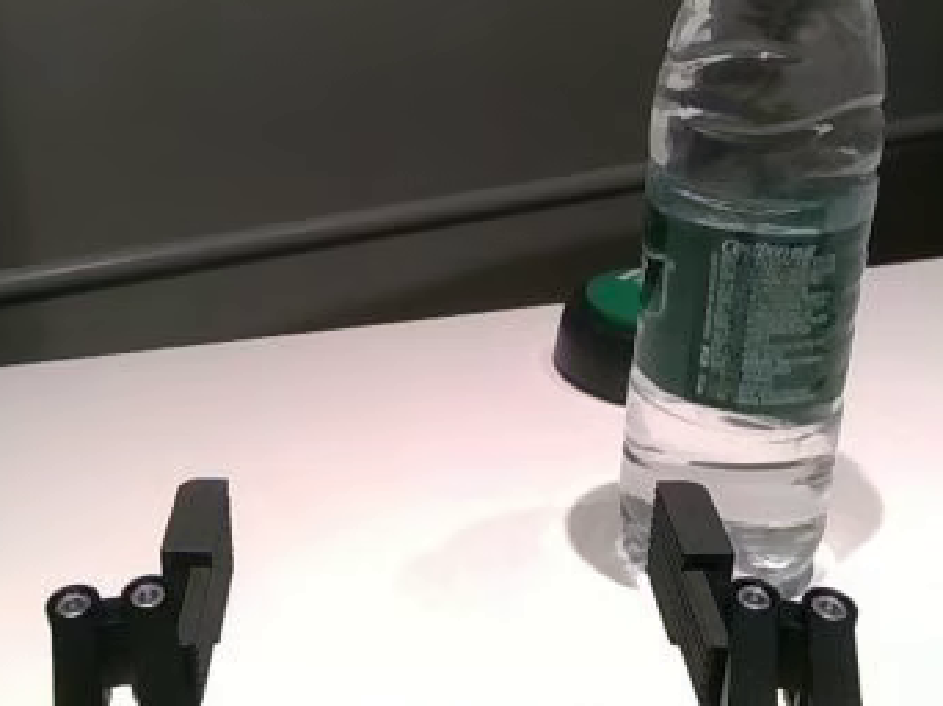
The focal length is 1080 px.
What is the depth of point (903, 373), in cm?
45.7
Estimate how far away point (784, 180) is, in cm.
27.7
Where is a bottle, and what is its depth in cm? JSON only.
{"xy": [770, 81], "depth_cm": 27.4}
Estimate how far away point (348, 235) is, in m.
0.776
